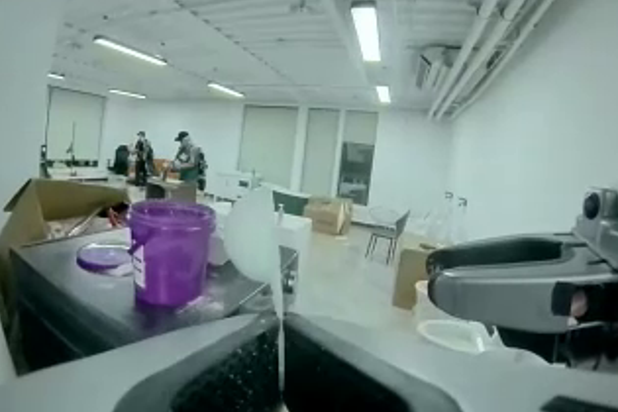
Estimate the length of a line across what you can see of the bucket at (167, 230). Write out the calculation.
True span ≈ 13.3 cm
Opposite edges: (132, 254), (206, 254)
Span in the image = 206 − 132 = 74 px
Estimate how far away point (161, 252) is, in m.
0.476
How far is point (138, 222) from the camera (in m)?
0.477
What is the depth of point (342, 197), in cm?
500.5
